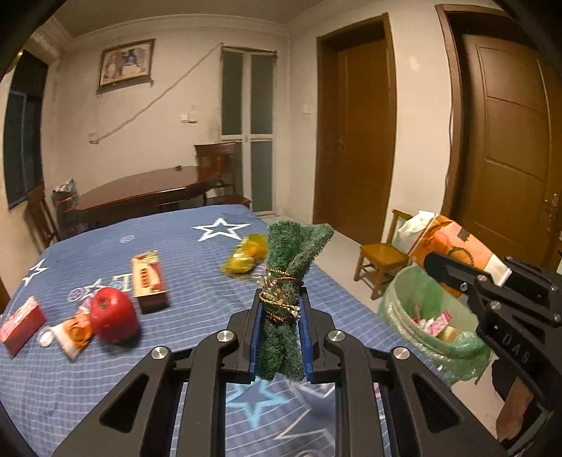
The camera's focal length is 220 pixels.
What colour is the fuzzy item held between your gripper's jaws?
The fuzzy item is dark green.
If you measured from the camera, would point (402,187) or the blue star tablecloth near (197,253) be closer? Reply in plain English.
The nearer one is the blue star tablecloth near (197,253).
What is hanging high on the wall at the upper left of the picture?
A framed picture
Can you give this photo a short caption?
A robot's gripper holds a fuzzy item over a cloth-covered table in a room with wooden furniture.
